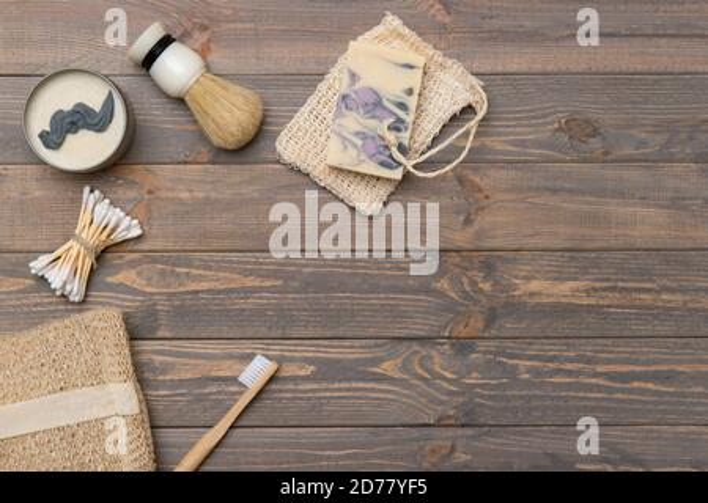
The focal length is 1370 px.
the mesh soap saver bag seen at [425, 128] width, estimated (inches) = 4
real-world larger the mesh soap saver bag seen at [425, 128]/the marbled soap = mesh soap saver bag
the shaving brush measured length (inches) = 4
longest side of the bundle of cotton swabs (inches) = 3
the marbled soap grasp width (inches) = 2
breadth of the round metal jar (inches) = 3
